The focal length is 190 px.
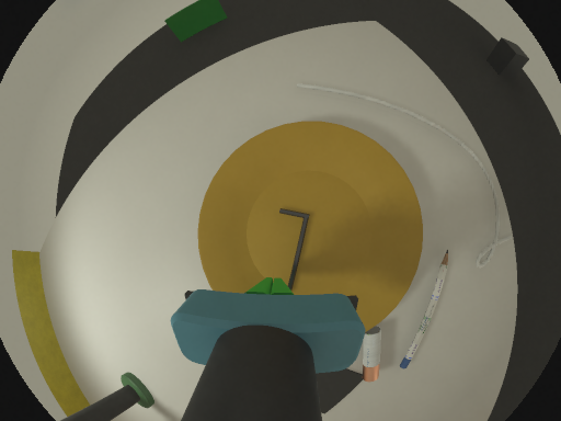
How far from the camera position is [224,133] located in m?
0.22

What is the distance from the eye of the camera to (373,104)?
0.605 ft

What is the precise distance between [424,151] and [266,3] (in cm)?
285.9

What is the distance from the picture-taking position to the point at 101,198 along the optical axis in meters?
0.27

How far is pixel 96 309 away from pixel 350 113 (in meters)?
0.59

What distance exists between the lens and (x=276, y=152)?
0.18 metres

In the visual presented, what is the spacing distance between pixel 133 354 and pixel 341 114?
1.667ft

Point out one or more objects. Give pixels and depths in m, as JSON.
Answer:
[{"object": "battery", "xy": [371, 354], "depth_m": 0.132}, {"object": "hex key", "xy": [299, 241], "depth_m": 0.173}, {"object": "plate", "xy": [340, 205], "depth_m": 0.174}, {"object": "pencil", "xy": [427, 313], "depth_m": 0.135}]

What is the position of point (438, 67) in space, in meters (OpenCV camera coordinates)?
(1.340, -1.210, 0.888)

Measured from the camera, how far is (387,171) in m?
0.15

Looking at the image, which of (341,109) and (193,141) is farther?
(193,141)

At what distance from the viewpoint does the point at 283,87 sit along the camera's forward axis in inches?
8.30

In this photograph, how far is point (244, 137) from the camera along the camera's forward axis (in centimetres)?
21.0

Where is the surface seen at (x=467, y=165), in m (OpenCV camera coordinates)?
(0.229, -0.056, 0.150)

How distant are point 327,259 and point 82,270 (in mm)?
534

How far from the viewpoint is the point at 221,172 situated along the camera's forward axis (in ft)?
0.60

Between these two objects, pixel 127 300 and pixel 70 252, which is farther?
pixel 70 252

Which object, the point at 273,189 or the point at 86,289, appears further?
the point at 86,289
